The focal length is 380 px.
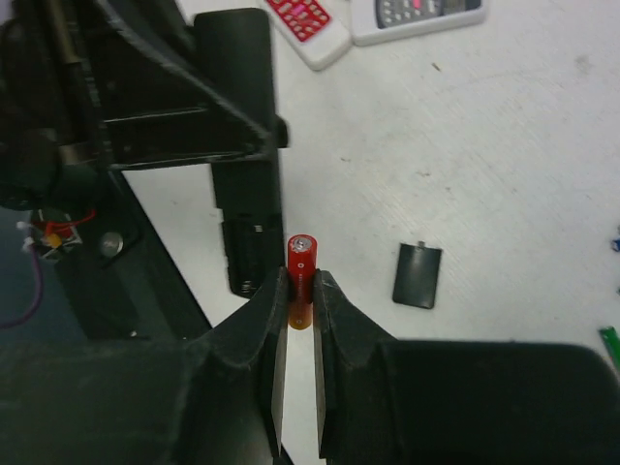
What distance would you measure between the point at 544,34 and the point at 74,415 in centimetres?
46.1

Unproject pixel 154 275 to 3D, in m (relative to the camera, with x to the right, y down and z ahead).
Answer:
(-0.172, 0.050, 0.425)

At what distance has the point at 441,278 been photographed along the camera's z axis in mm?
348

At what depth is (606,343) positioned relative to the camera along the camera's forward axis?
304 millimetres

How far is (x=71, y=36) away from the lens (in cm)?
16.7

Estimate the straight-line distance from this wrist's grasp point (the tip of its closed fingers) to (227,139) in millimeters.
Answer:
77

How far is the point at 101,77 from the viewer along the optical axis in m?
0.175

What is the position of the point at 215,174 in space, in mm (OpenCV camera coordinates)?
(-48, -29, 198)

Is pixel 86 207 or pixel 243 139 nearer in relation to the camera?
pixel 243 139

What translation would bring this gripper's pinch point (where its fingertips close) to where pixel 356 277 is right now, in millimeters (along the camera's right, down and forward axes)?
(50, 26, 219)

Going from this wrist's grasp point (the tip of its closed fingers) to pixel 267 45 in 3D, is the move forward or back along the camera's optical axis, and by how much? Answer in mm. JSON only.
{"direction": "forward", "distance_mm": 18}

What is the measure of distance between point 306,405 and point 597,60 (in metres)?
0.418

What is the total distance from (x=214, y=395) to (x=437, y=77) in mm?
405

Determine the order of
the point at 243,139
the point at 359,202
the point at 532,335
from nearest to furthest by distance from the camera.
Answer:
the point at 243,139 < the point at 532,335 < the point at 359,202

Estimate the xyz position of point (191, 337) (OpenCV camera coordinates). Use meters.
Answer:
(-0.123, 0.112, 0.402)

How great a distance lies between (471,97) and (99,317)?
0.464 m

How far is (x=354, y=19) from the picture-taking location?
400mm

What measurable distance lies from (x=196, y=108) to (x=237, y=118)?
21 mm

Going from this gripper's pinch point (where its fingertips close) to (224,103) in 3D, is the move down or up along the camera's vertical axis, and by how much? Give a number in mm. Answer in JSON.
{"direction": "up", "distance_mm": 77}

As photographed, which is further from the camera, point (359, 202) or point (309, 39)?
point (309, 39)

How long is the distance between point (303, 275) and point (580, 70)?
36.9 centimetres

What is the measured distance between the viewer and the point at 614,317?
309 millimetres

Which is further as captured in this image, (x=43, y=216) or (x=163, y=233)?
(x=43, y=216)

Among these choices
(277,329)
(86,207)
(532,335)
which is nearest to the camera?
(277,329)

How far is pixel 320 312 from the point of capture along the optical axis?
0.106m

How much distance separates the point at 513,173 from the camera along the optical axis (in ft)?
1.141

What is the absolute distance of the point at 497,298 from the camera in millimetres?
333
